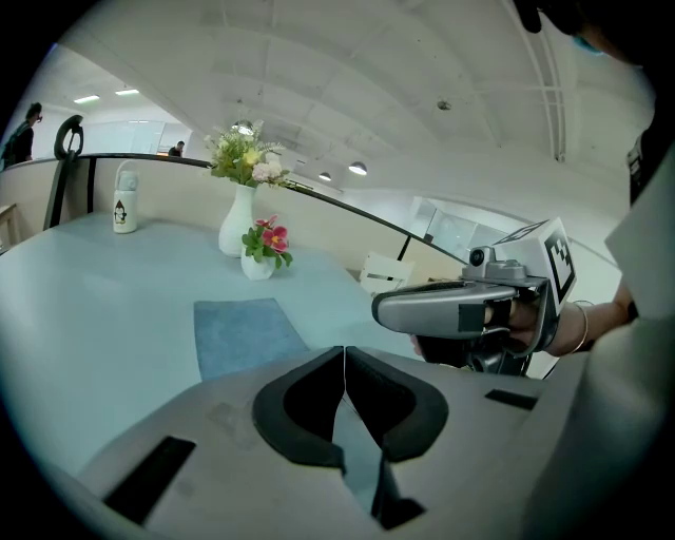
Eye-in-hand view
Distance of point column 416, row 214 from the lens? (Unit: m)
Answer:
3.963 m
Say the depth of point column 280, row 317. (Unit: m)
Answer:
0.259 m
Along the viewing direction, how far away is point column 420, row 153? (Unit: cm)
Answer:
334.1 cm
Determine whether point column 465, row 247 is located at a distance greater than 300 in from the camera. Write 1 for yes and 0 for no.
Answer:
0
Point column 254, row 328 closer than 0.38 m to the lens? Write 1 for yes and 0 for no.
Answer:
1
